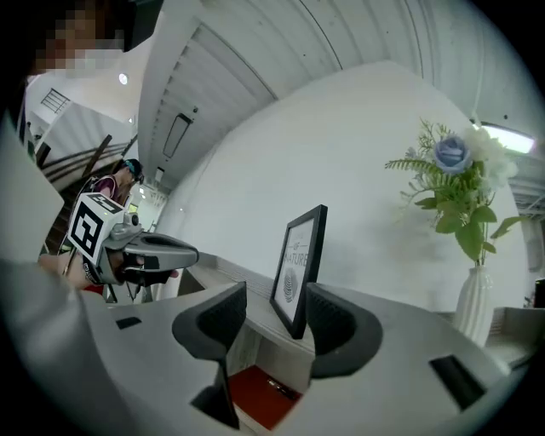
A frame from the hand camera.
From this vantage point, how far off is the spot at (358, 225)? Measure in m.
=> 0.265 m
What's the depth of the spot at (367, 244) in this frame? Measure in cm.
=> 23.8 cm
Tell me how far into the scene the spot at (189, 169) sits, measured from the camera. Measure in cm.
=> 288.5 cm
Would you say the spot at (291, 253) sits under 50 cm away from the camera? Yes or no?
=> yes
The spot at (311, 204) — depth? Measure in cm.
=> 36.2 cm
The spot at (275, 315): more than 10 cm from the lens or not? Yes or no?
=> yes
